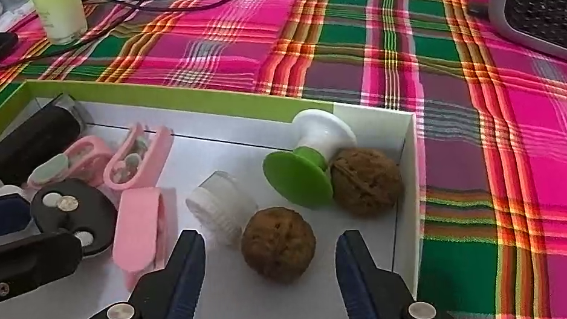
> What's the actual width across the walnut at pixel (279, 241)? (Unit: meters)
0.028 meters
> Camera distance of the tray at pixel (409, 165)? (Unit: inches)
5.7 inches
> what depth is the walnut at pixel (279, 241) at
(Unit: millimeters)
134 millimeters
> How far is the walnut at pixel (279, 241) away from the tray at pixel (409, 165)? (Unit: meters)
0.061 meters
